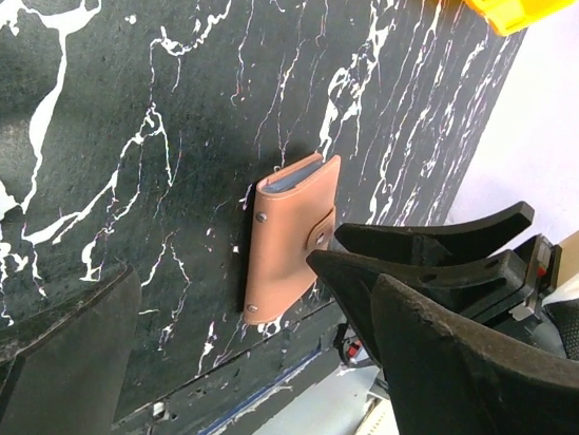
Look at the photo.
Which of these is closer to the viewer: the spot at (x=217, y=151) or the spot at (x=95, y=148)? spot at (x=95, y=148)
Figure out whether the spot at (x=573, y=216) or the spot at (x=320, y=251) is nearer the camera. spot at (x=320, y=251)
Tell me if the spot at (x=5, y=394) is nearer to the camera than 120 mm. Yep
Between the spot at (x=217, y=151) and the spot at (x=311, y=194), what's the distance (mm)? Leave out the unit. 79
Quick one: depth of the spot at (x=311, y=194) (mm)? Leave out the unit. 284
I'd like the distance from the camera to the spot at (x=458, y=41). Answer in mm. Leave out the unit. 458
